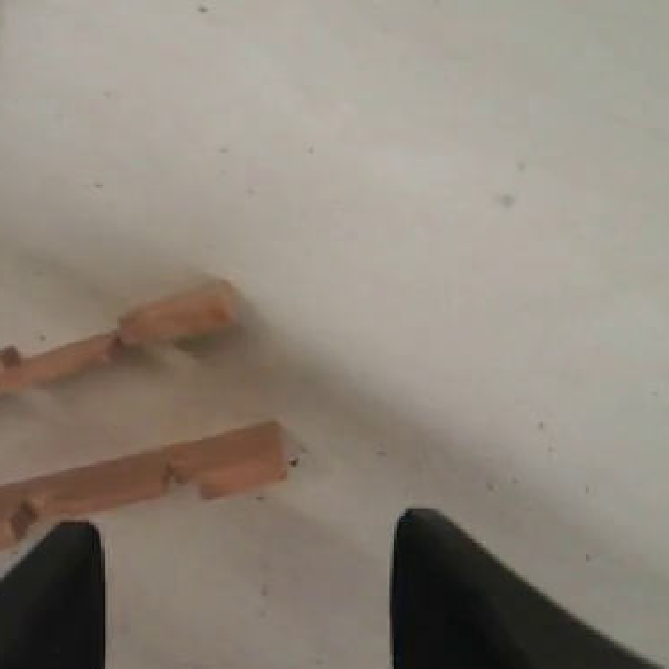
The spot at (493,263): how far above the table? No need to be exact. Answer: 0.00 m.
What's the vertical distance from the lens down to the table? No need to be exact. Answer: 0.19 m.
